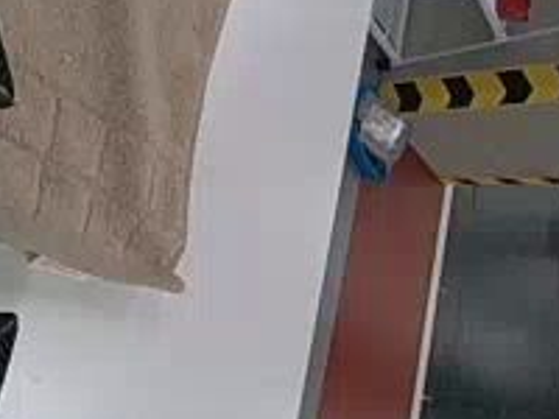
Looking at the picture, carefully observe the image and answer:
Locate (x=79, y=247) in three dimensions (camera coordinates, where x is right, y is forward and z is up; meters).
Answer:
(-0.085, 0.252, -0.016)

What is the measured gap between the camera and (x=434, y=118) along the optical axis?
238.6 centimetres

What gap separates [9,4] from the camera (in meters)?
0.231

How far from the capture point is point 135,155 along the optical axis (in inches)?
10.81

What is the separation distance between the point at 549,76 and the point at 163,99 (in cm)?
202.8

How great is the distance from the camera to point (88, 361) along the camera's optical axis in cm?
27.5

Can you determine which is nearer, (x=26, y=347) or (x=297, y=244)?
(x=26, y=347)

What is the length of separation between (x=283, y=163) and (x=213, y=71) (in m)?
0.087

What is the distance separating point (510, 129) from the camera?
2.346m

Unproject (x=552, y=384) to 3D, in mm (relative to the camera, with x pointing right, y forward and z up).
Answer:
(2348, 5429, -1517)

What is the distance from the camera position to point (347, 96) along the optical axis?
479mm

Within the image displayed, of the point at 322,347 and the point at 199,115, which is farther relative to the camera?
the point at 322,347

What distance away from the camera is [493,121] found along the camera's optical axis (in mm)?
2309

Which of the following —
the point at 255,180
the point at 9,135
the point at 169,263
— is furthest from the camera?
the point at 255,180

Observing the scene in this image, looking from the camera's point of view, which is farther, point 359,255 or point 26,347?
point 359,255

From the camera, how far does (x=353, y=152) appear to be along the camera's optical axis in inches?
85.89

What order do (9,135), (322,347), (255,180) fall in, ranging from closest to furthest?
(9,135) < (255,180) < (322,347)

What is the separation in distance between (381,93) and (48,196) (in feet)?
7.357

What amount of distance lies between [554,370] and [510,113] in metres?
4.047

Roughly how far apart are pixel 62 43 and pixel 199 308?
0.162m

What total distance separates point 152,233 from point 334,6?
26.2 cm

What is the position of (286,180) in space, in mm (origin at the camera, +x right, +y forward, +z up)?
(4, 411, 20)

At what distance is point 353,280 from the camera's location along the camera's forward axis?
7.424 feet
